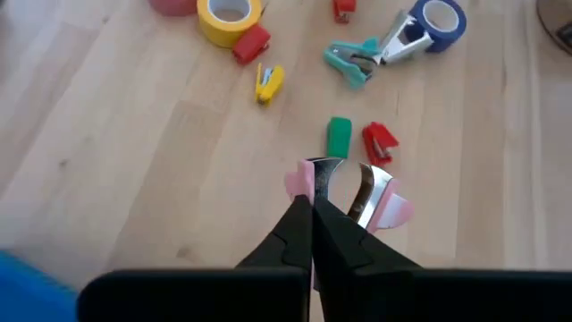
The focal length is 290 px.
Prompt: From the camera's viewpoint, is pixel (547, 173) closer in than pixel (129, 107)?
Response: Nope.

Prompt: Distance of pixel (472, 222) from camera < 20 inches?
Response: Yep.

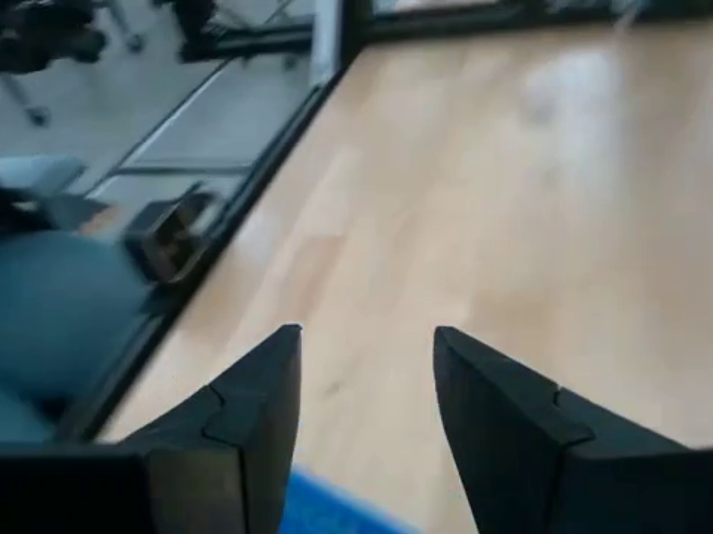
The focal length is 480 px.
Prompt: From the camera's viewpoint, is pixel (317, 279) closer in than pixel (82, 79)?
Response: Yep.

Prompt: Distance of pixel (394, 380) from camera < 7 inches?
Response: Nope.

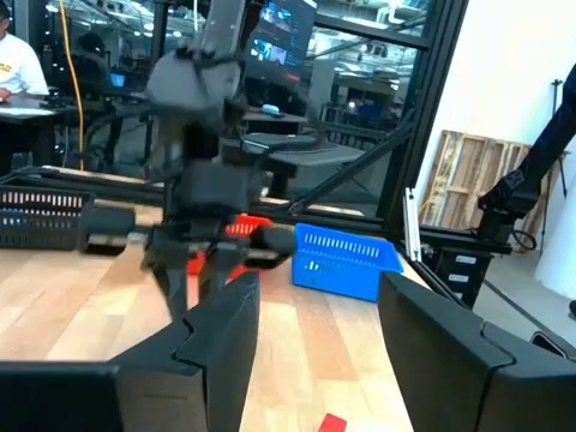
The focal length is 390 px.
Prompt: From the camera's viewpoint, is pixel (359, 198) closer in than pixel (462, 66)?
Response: Yep.

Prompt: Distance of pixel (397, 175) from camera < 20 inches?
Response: Nope.

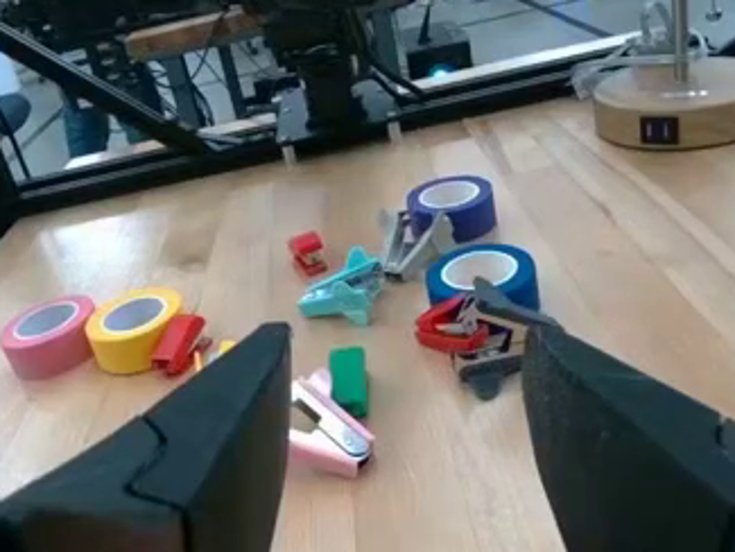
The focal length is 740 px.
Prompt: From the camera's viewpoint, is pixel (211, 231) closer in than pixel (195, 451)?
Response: Nope.

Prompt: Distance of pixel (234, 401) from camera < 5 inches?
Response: Yep.

